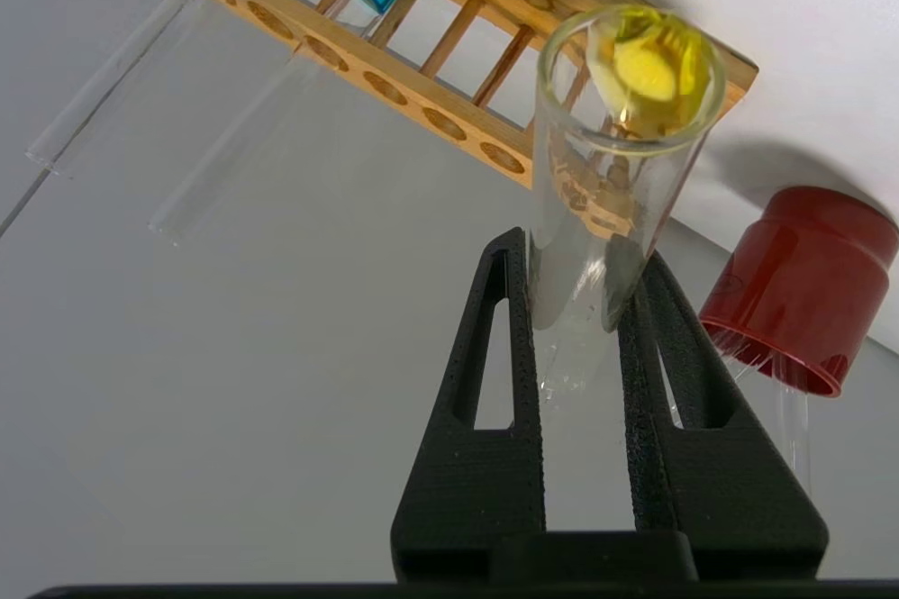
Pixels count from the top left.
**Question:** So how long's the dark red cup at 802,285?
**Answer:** 11.2 cm or so.

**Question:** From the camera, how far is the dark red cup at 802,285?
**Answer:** It's roughly 28.5 cm from the lens.

